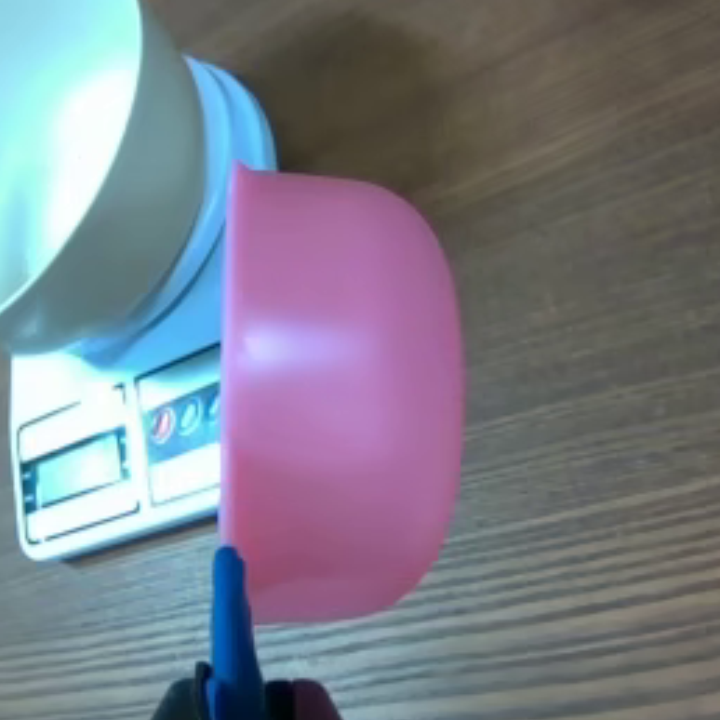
Determine whether the pink scoop is narrower than 1.7 cm. Return a boolean.
False

Length of the pink scoop in centimeters?
It's about 6.5 cm long.

Not the pixel distance, the real one: how far is the pink scoop at (344, 350) from the scale at (113, 397) in centimeters?
~26.8 cm

Which sits further from the lens, the pink scoop or the scale?
The scale, by depth.

